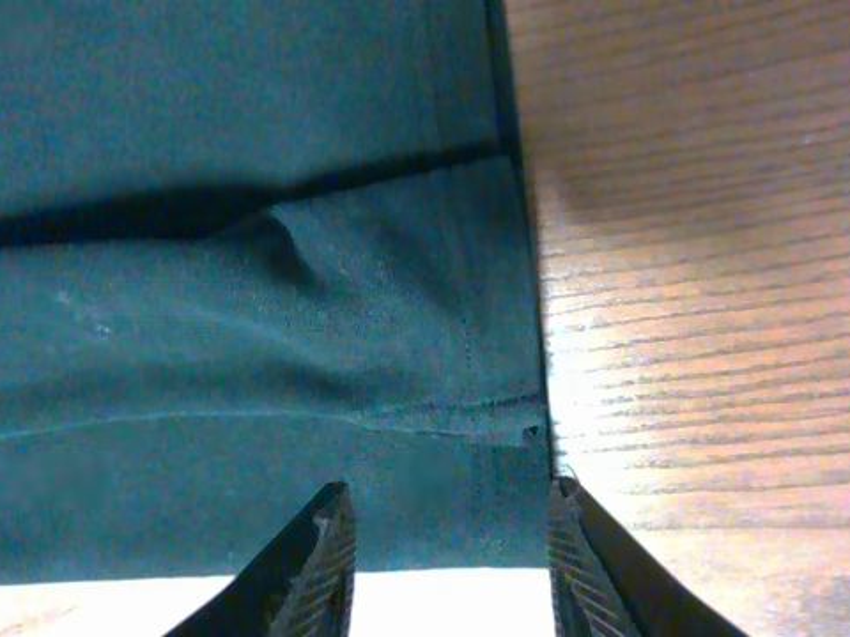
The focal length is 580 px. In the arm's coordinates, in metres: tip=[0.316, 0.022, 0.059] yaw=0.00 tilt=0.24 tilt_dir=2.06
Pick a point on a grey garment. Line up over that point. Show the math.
Grey garment: at (71, 99)
Spot straight below the gripper: (474, 387)
Offset right in the picture ≈ -0.113 m
Offset up in the picture ≈ 0.078 m
Picture right, in the arm's axes = (cos(yaw), sin(yaw)) = (cos(0.00), sin(0.00)) = (1.000, 0.000)
Picture up, in the arm's axes = (-sin(yaw), cos(yaw)) = (0.000, 1.000)
Move = offset right × picture right + offset up × picture up = -0.113 × (1.000, 0.000) + 0.078 × (0.000, 1.000) = (-0.113, 0.078) m
Target = tip + move = (0.316, 0.022) + (-0.113, 0.078) = (0.203, 0.100) m
Distance to move = √((-0.113)² + 0.078²) = 0.137 m
Lined up to begin with (within 0.02 m)? 0.137 ≥ 0.02, so no
